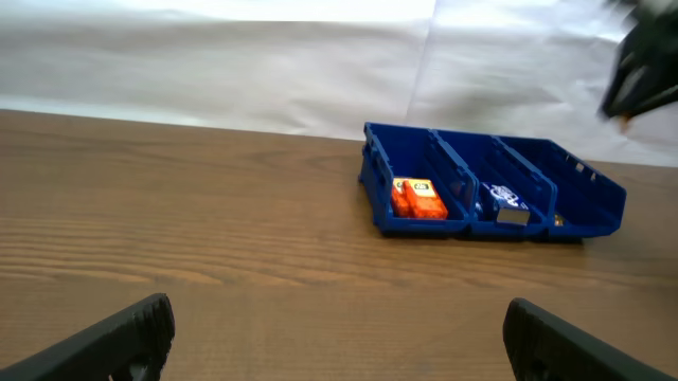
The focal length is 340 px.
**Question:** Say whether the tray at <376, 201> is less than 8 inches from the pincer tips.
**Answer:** no

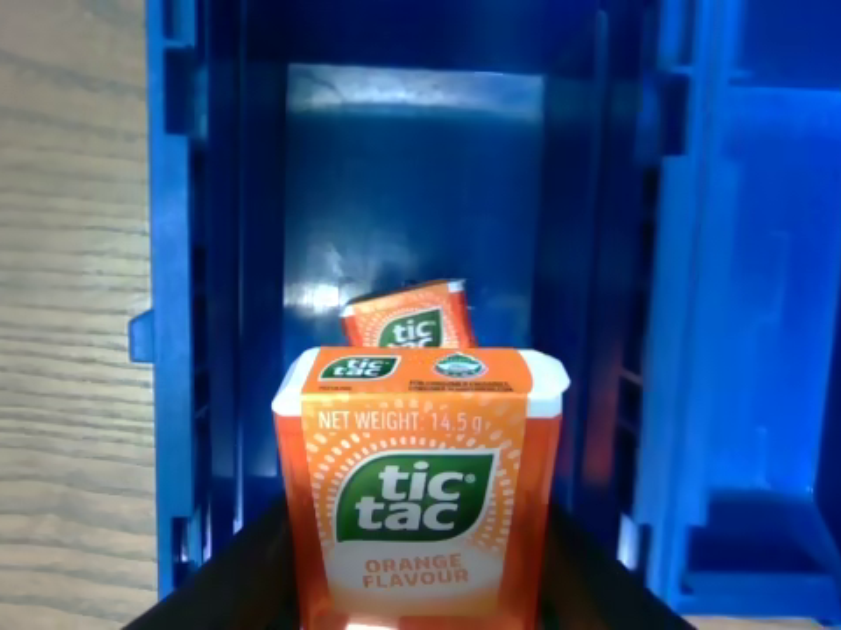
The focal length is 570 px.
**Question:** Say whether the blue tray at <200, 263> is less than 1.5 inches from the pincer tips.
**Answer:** no

